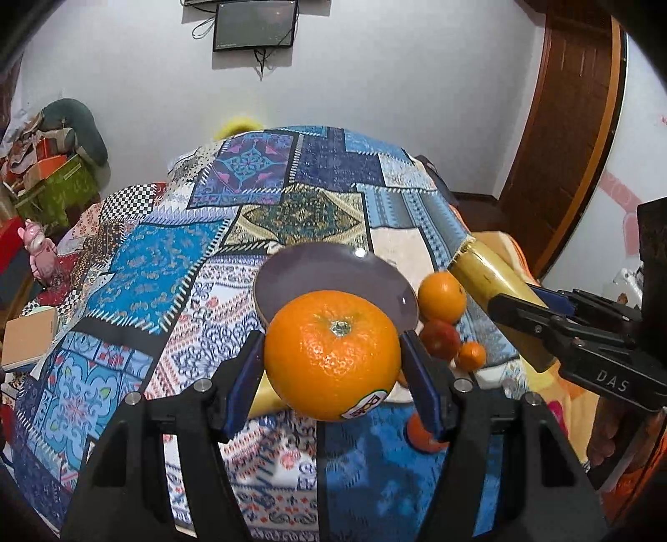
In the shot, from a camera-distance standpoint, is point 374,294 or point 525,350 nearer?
point 525,350

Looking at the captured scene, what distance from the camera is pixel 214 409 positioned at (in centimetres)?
6.7

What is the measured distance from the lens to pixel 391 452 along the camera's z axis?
170 mm

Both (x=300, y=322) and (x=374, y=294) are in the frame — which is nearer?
(x=300, y=322)

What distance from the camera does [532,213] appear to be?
1571 millimetres

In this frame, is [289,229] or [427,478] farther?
[289,229]

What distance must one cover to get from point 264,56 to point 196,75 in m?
0.36

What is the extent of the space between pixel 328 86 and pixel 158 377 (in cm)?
146.1

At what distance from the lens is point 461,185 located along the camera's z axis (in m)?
1.89

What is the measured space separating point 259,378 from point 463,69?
1949 mm

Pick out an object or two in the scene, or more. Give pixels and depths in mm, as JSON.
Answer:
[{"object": "sticker", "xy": [365, 404], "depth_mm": 92}, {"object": "patchwork blue bedspread", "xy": [167, 259], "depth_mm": 330}, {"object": "plate", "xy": [292, 271], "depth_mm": 321}, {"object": "red apple-like fruit", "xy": [440, 340], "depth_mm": 241}, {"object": "small mandarin", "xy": [471, 355], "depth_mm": 236}]

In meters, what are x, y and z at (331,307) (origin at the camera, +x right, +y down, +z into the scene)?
(-0.001, 0.016, 0.108)

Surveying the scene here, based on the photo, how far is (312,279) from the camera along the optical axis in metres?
0.32

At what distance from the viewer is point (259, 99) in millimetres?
1099

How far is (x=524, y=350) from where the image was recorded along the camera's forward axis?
134 mm

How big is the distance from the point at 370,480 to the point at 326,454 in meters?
0.04

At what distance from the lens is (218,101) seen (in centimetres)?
103.1

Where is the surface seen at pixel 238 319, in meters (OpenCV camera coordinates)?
(-0.107, 0.056, 0.268)
